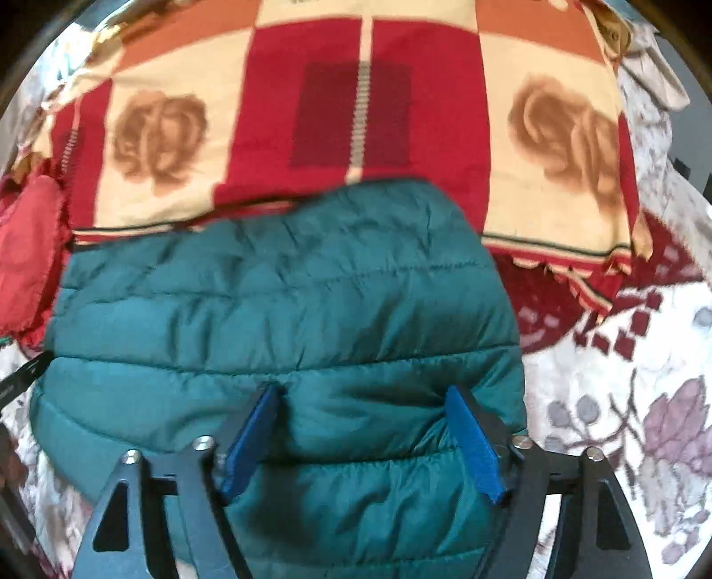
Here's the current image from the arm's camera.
[request] Checking: how far is the spot at (239, 450) from my camera right now?
[reply] about 0.068 m
[request] Give the 3D distance separating the spot at (275, 234) and the spot at (377, 522).
[reply] about 0.171 m
[request] Estimate how far from the lens the spot at (305, 310) is.
[reply] about 0.124 m
[request] Camera-to-spot at (377, 522) range?
[reply] about 0.079 m
